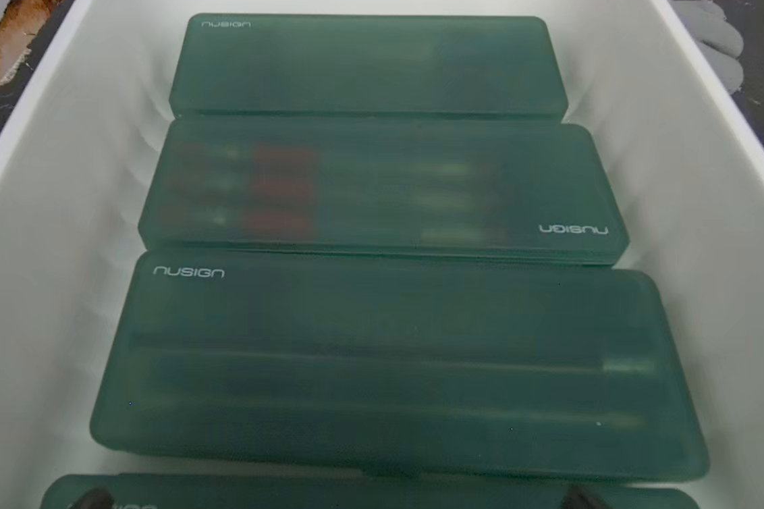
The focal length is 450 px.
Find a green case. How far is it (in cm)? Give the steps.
Position in the image: (259, 64)
Endpoints: (178, 64), (557, 69)
Size in pixels = √((557 - 178)² + (69 - 64)²) = 379 px
True size ≈ 18.9 cm
Depth = focal length · true size / size in pixels = 450 · 18.9 / 379 = 22.4 cm
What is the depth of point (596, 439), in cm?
14.5
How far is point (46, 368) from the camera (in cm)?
16.0
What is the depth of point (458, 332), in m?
0.161
